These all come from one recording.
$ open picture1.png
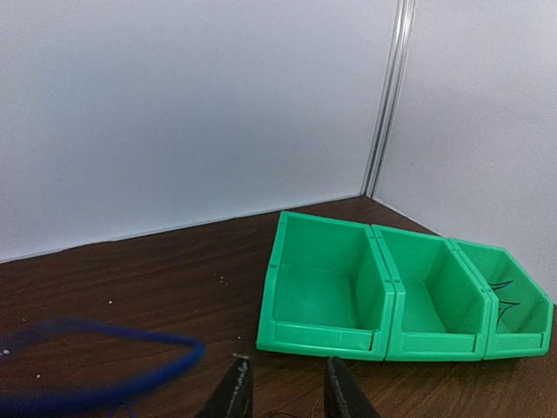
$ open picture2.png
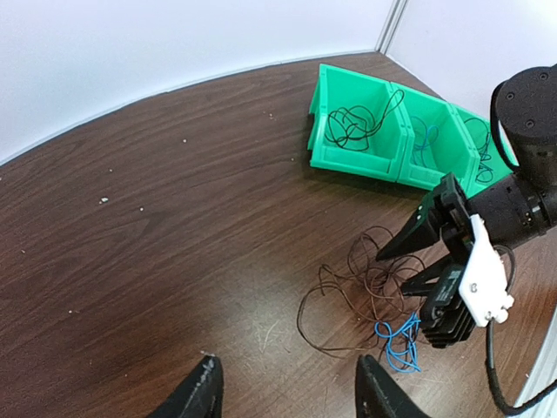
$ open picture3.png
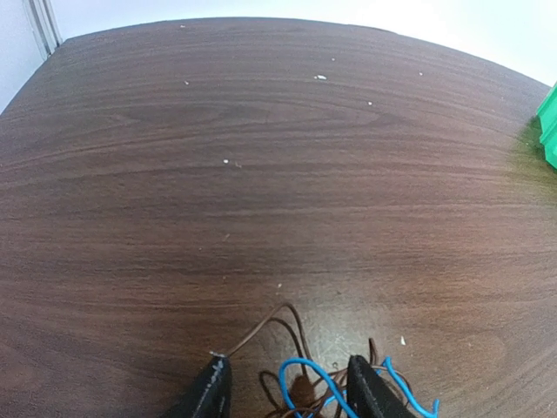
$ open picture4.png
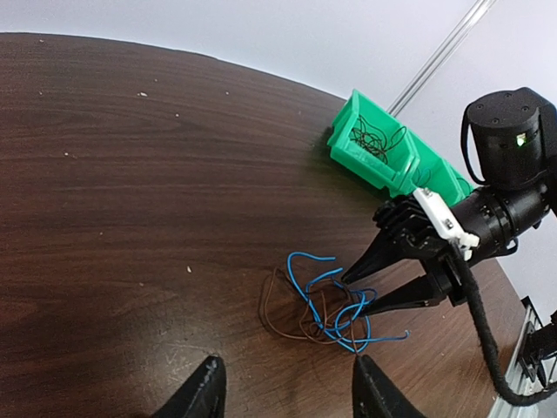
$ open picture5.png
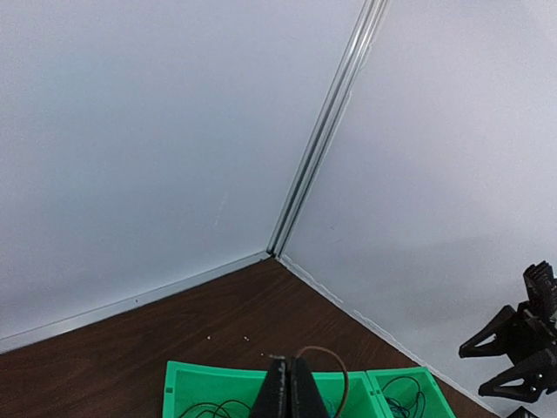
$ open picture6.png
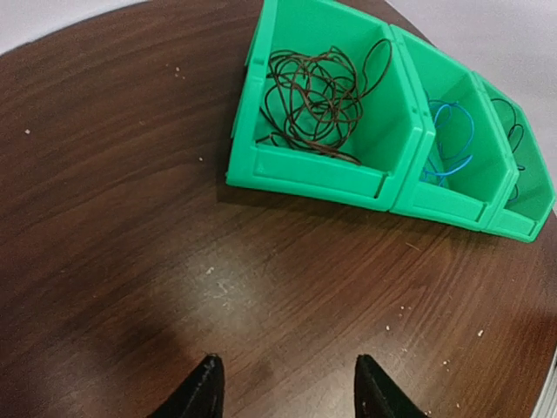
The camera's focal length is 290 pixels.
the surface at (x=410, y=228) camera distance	24.8 cm.
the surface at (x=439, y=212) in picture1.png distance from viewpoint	62.8 cm.
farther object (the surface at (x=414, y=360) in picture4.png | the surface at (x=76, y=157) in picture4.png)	The surface at (x=414, y=360) in picture4.png.
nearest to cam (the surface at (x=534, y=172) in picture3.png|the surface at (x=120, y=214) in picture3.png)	The surface at (x=120, y=214) in picture3.png.
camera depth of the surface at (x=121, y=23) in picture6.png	23.2 cm.
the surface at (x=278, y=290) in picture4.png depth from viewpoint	23.6 cm.
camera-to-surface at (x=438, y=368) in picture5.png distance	49.8 cm.
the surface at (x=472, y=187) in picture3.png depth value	20.2 cm.
